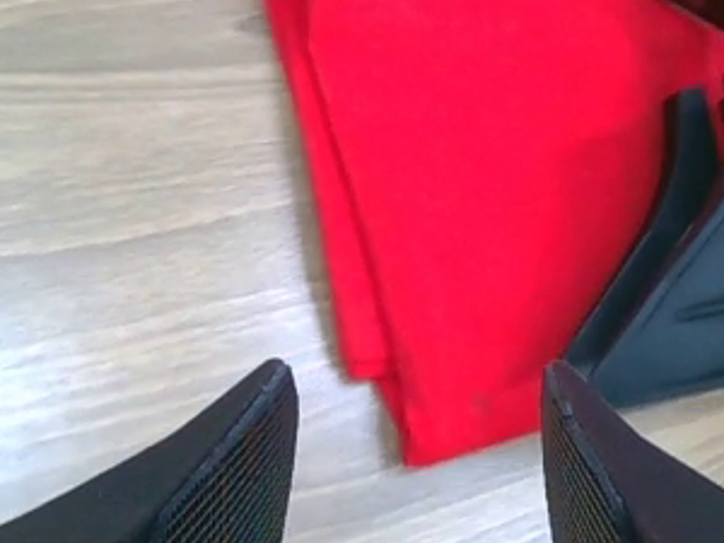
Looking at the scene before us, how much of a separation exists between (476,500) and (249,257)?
0.374ft

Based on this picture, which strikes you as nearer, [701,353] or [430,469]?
[701,353]

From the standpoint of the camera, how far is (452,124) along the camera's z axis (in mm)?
339

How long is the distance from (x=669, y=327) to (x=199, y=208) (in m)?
0.16

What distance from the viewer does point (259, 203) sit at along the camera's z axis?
0.33 meters

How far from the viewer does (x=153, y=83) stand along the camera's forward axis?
323mm

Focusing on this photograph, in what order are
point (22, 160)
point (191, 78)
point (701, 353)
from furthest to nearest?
1. point (191, 78)
2. point (22, 160)
3. point (701, 353)

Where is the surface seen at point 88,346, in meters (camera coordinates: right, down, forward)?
(-0.083, 0.023, 0.299)

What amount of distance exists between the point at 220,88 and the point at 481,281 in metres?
0.11

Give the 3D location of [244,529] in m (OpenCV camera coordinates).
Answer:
(-0.014, 0.031, 0.117)

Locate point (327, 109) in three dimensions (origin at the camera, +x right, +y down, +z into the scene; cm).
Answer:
(-1.1, -5.5, 32.6)

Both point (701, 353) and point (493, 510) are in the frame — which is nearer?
point (701, 353)

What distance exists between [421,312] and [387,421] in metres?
0.04

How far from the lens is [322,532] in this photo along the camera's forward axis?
0.31m

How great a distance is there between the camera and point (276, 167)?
0.33 meters

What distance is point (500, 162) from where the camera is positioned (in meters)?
0.34

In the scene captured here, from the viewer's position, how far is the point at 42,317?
0.976ft

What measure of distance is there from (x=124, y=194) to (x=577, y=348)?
0.16 metres

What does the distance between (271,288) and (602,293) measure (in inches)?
4.53

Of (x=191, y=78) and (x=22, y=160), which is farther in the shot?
(x=191, y=78)

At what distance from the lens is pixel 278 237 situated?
32.4 centimetres

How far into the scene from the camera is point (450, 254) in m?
0.33

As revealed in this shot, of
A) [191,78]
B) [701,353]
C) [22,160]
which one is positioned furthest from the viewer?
[191,78]
